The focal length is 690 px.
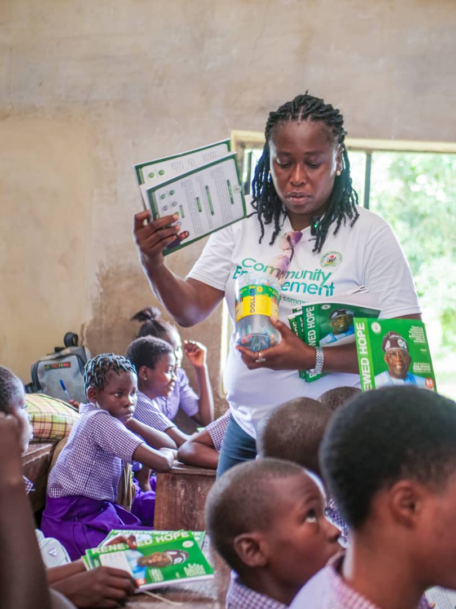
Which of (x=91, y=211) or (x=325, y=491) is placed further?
(x=91, y=211)

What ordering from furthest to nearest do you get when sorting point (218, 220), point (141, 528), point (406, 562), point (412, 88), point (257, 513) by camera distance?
point (412, 88)
point (141, 528)
point (218, 220)
point (257, 513)
point (406, 562)

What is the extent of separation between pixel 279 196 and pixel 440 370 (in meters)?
3.72

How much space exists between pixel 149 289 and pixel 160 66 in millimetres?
1488

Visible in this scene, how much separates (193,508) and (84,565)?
0.72 meters

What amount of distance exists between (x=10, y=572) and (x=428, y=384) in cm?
103

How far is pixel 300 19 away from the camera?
4484 mm

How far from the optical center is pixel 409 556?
973mm

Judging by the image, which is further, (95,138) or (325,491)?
(95,138)

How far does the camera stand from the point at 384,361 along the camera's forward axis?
161cm

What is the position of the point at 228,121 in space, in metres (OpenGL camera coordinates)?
(0.00, 1.21, -4.54)

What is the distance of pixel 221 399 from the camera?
4633 mm

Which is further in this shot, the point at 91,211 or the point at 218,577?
the point at 91,211

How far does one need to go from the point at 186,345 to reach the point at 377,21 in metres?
2.43

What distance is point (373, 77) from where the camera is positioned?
446cm

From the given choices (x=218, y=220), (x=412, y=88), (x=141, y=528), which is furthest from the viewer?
(x=412, y=88)

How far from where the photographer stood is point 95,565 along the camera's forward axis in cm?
145

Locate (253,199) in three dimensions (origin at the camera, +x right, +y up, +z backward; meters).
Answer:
(0.08, 0.32, -2.09)

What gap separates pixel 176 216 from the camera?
72.6 inches

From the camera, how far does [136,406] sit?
360cm

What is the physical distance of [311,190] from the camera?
184 centimetres

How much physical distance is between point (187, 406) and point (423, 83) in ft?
8.44

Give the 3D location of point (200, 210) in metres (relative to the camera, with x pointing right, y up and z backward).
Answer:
(-0.08, 0.26, -1.89)
